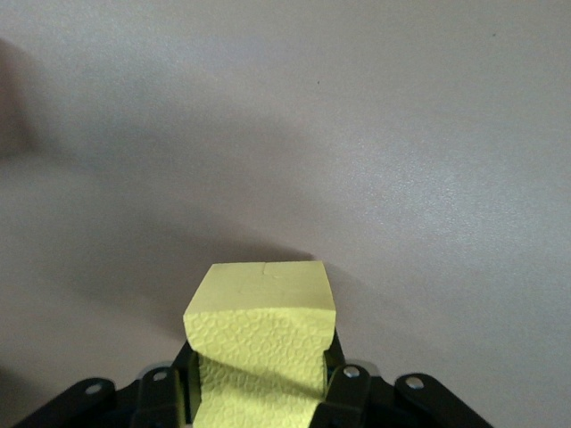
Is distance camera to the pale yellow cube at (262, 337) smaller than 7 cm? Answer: no
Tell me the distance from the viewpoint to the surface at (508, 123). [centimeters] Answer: ~18.3 cm
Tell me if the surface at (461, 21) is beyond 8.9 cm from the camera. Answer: yes
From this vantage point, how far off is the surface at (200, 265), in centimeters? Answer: ~20.0 cm
